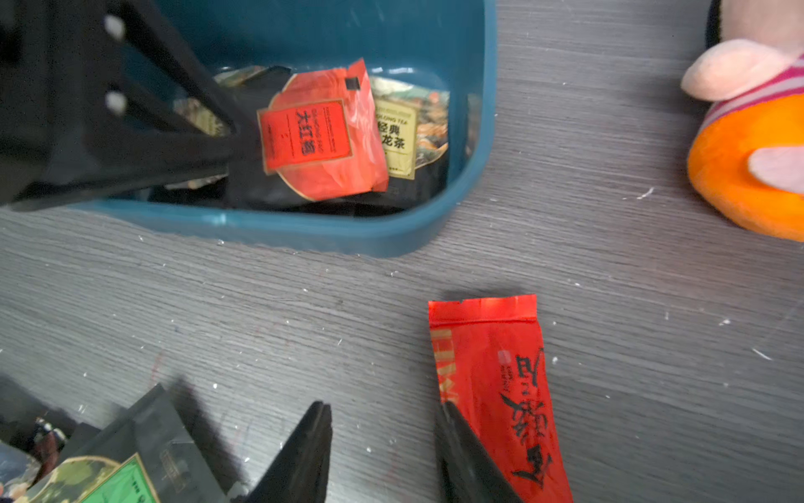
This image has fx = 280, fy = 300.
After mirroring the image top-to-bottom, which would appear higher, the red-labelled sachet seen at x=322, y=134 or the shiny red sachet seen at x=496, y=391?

The shiny red sachet

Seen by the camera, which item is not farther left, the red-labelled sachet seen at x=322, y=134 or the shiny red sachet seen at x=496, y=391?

The shiny red sachet

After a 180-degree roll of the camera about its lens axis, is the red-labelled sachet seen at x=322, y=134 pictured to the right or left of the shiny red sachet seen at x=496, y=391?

Right

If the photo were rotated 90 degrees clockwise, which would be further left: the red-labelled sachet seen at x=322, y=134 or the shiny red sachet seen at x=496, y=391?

The shiny red sachet

